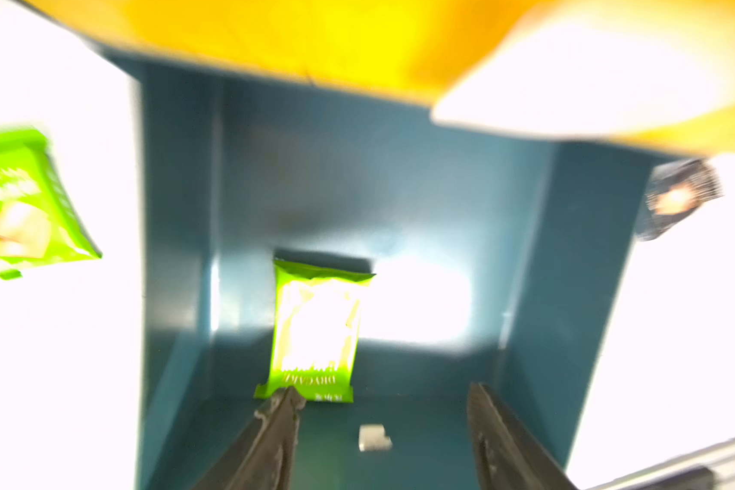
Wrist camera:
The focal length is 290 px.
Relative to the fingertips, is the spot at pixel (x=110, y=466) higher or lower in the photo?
Lower
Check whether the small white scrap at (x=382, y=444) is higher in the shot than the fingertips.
No
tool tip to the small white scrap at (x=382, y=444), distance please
Roughly 8.2 cm
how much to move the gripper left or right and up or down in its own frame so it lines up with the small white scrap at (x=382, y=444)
0.6 cm to the right, 7.7 cm down
